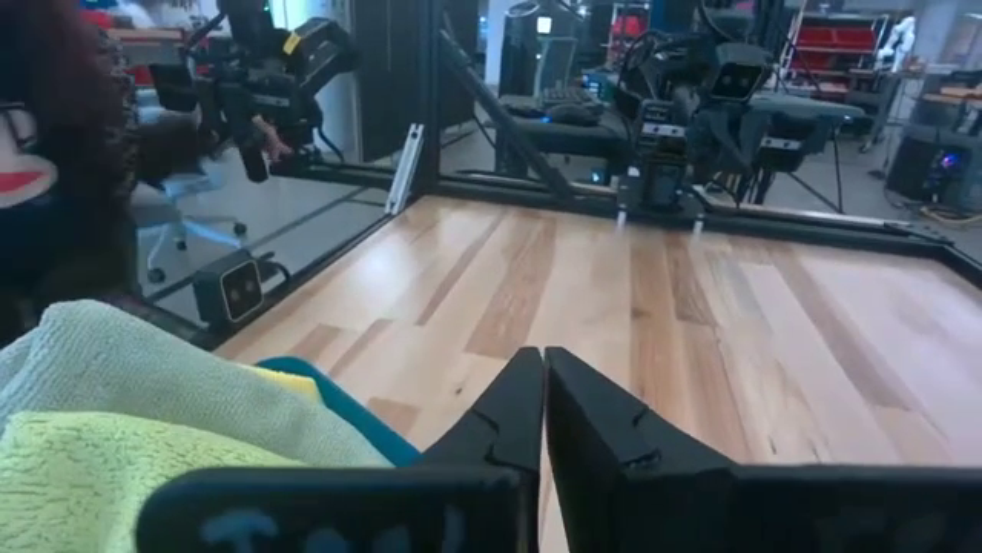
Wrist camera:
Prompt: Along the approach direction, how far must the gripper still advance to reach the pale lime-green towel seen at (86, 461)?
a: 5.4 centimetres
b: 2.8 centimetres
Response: b

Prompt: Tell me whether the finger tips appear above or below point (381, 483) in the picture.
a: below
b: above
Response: b

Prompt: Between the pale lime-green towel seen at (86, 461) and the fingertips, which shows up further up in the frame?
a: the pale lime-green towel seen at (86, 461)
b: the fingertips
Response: b

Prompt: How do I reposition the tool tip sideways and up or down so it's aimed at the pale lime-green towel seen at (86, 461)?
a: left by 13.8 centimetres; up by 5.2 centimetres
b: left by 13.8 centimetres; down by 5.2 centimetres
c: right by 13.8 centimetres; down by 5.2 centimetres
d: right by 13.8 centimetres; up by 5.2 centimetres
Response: b

